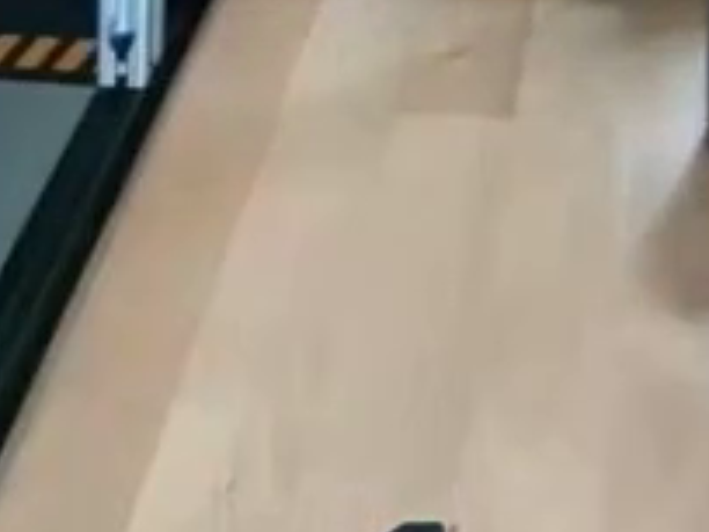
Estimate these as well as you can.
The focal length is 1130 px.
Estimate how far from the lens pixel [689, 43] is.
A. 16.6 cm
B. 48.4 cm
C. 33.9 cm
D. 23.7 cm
B. 48.4 cm
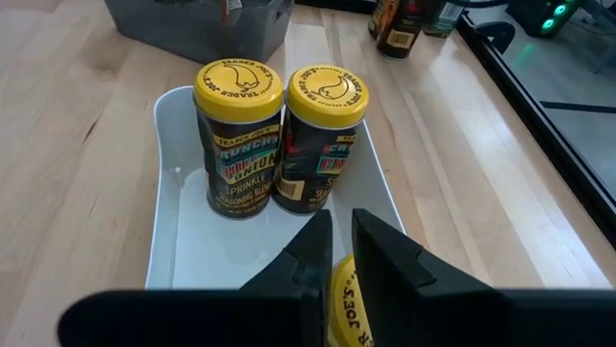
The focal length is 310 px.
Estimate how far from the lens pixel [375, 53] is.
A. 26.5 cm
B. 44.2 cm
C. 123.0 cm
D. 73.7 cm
B. 44.2 cm
